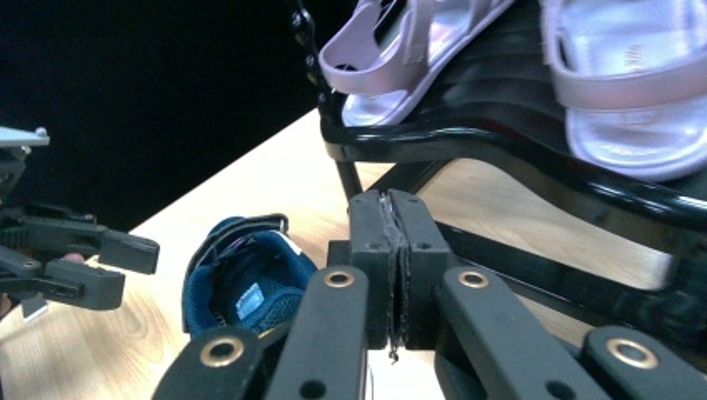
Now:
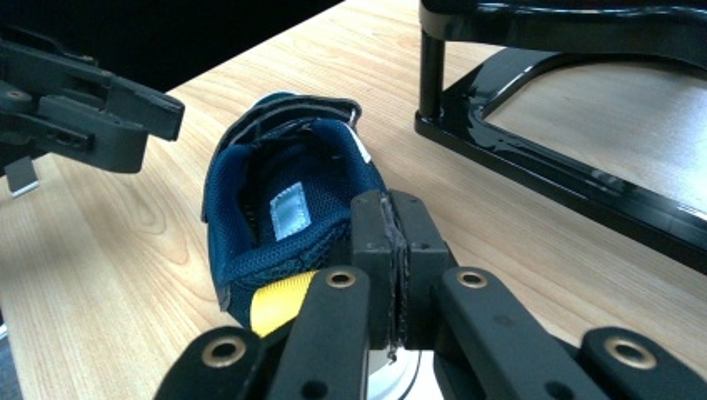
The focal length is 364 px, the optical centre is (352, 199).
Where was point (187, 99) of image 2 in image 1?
[173, 218]
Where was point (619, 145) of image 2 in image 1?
[509, 213]
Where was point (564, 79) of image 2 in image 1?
[470, 161]
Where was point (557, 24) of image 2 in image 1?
[400, 145]
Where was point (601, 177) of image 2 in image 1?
[485, 243]
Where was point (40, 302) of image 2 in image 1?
out of view
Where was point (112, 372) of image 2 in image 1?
out of view
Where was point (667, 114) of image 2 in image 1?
hidden
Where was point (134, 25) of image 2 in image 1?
[140, 153]
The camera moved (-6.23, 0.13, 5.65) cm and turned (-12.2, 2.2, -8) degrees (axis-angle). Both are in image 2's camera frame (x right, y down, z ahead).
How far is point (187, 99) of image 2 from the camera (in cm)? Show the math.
Match in image 1: (173, 218)
Lens distortion: small
Corrected for the turn = (173, 218) rotated by (12.2, -2.2, 8) degrees = (156, 112)
Disparity in x = 156 − 187 = -31 px
Pixels from centre = 156 − 352 = -196 px
Depth = (focal length × move right − pixels from centre × move ahead) / disparity = (364 × (-6.23) − (-196) × 5.65) / (-31) = (-2267.72 − (-1107.4)) / (-31) = -1160.32 / (-31) = 37.4 cm
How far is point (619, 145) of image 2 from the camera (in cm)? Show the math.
Match in image 1: (509, 213)
Lens distortion: small
Corrected for the turn = (509, 213) rotated by (12.2, -2.2, 8) degrees = (496, 156)
Disparity in x = 496 − 619 = -123 px
Pixels from centre = 496 − 352 = 144 px
Depth = (focal length × move right − pixels from centre × move ahead) / disparity = (364 × (-6.23) − 144 × 5.65) / (-123) = (-2267.72 − 813.6) / (-123) = -3081.32 / (-123) = 25.1 cm
